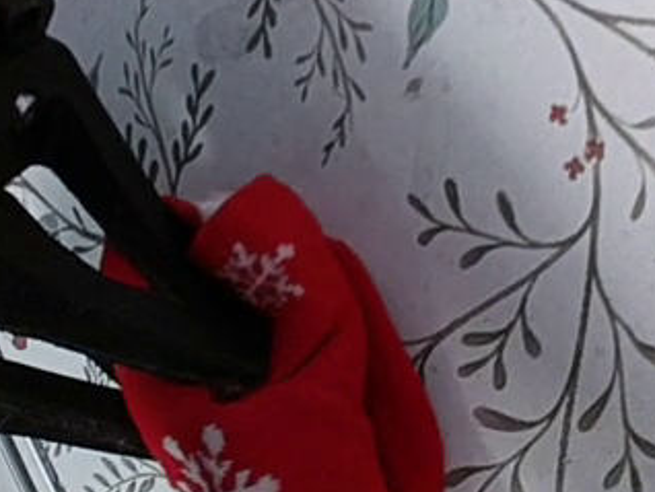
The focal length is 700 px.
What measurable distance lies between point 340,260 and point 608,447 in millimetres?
62

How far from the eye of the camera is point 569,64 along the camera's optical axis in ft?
0.40

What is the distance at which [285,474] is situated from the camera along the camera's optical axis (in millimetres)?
110

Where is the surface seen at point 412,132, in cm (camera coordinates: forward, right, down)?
(13.9, 1.7, -2.3)

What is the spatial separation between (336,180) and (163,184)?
0.05 m

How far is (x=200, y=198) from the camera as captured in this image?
16.8 cm

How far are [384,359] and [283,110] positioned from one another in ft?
0.20

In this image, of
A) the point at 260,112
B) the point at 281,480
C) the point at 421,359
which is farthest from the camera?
the point at 260,112

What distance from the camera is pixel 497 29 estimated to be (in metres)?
0.13

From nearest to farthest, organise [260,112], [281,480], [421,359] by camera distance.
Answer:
[281,480]
[421,359]
[260,112]

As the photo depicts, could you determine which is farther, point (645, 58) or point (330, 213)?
point (330, 213)

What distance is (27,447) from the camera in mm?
206

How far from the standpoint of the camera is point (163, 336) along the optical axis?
4.36 inches

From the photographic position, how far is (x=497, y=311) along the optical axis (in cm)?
13.0

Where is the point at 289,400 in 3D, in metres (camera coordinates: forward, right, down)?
(0.115, -0.006, 0.026)

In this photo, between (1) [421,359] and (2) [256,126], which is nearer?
(1) [421,359]

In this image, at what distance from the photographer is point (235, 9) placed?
16.4 cm

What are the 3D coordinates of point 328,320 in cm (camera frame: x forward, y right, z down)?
(12.1, 0.0, 1.3)

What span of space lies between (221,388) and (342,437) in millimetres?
22

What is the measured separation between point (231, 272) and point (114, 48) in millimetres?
100

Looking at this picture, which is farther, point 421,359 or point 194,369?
point 421,359

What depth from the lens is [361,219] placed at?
145 mm
